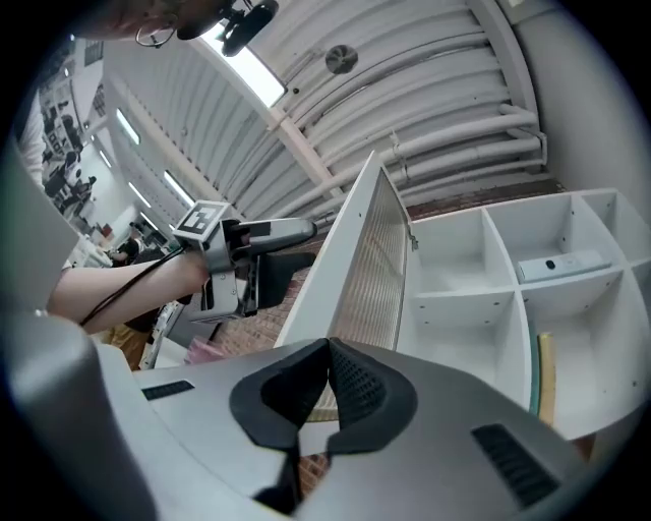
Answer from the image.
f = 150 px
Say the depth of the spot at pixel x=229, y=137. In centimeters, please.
165 centimeters.
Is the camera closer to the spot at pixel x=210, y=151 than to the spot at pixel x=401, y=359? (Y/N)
N.
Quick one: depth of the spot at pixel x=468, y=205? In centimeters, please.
89 centimeters.
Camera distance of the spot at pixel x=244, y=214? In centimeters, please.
298 centimeters.
